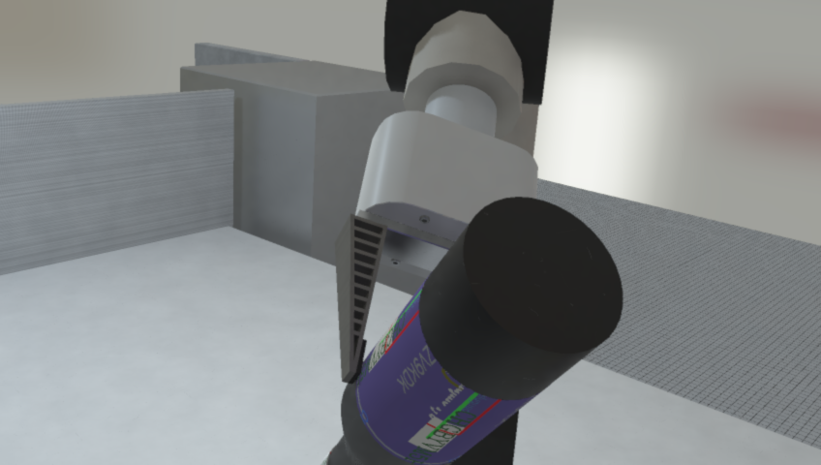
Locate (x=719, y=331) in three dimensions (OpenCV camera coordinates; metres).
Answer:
(1.250, 0.401, 3.445)

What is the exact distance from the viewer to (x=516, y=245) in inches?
11.31

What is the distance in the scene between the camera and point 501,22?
1.575ft

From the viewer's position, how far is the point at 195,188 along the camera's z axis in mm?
1747

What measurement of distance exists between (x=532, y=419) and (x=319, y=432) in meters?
0.280

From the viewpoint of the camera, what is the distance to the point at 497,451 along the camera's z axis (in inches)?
32.05

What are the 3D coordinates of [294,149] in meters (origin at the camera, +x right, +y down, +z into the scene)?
(-0.233, -0.167, 1.720)

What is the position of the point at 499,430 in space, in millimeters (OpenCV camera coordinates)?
(85, 190, 819)

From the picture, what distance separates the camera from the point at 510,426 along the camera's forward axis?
0.820 meters

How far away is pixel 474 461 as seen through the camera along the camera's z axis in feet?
2.683

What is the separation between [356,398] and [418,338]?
7.1cm

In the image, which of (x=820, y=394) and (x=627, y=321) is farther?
(x=627, y=321)

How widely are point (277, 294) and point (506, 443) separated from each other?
2.442ft

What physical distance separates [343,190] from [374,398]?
4.727 ft

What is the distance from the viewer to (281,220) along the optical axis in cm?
178.8

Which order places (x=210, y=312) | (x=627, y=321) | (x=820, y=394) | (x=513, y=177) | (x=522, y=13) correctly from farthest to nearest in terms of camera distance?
(x=627, y=321), (x=820, y=394), (x=210, y=312), (x=522, y=13), (x=513, y=177)

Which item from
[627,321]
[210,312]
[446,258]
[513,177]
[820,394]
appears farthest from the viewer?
[627,321]

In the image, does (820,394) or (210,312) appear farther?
(820,394)

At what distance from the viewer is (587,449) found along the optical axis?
1.058 metres

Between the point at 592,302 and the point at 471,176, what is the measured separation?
0.147m

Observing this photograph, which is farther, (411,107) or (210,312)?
(210,312)

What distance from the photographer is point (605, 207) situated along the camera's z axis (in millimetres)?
5230

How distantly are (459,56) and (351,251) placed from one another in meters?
0.136
